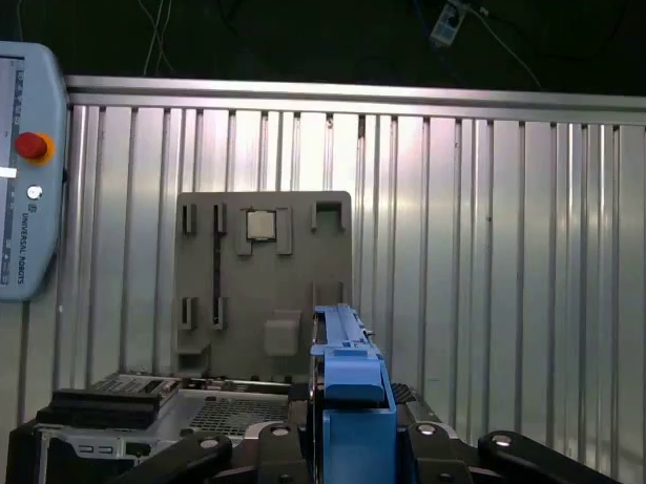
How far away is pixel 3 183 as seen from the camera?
46.7 cm

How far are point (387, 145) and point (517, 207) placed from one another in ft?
0.588

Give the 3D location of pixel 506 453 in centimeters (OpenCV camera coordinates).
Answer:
(4.6, 5.2, 10.3)

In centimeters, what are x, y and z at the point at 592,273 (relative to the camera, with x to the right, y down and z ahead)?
(33.6, 3.9, 51.7)

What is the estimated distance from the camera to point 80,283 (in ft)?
1.635

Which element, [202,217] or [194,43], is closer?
[202,217]

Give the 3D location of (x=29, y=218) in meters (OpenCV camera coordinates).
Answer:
(-0.333, -0.026, 0.465)

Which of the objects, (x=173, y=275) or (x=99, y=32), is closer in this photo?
(x=173, y=275)

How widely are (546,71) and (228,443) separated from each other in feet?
5.305

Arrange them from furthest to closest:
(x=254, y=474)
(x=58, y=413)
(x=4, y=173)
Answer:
(x=4, y=173) → (x=58, y=413) → (x=254, y=474)

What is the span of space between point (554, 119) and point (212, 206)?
0.433 metres

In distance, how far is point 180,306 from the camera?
472 millimetres

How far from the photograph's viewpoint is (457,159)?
20.53 inches

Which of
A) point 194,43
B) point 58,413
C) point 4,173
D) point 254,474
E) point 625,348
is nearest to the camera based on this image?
point 254,474

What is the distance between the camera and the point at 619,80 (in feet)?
4.577

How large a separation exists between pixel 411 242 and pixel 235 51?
1.110 m

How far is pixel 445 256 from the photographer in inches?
20.18

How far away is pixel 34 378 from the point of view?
0.492m

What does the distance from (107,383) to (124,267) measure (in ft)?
0.445

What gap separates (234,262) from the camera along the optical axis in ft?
1.624

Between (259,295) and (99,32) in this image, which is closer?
(259,295)

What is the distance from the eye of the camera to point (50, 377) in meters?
0.493

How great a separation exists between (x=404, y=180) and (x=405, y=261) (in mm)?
101
